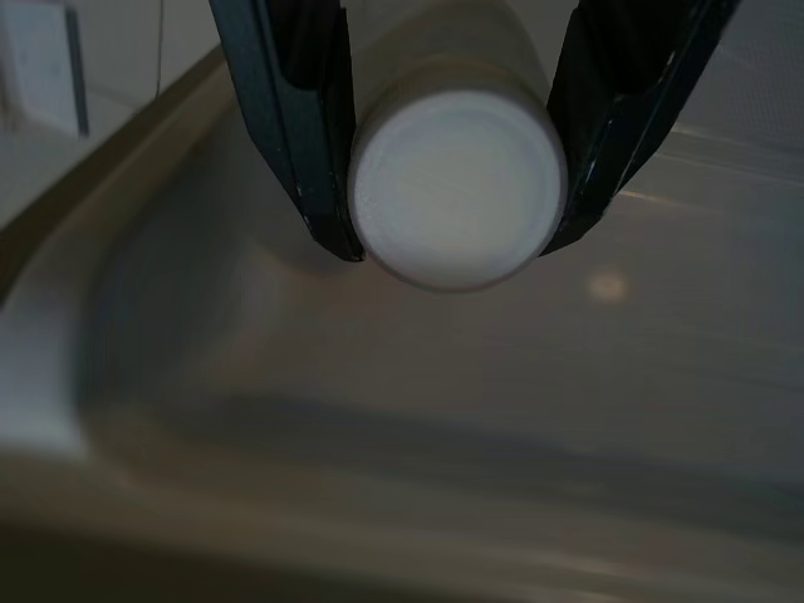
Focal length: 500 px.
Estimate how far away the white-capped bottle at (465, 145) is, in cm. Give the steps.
Real span ≈ 3.1 cm
Opposite edges: (354, 145), (560, 145)
Span in pixels = 560 − 354 = 206 px
Distance = focal length × real span ÷ span in pixels = 500 × 3.1 ÷ 206 = 7.5 cm
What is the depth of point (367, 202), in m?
0.079
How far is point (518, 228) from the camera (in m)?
0.080
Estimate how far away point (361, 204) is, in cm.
7.9
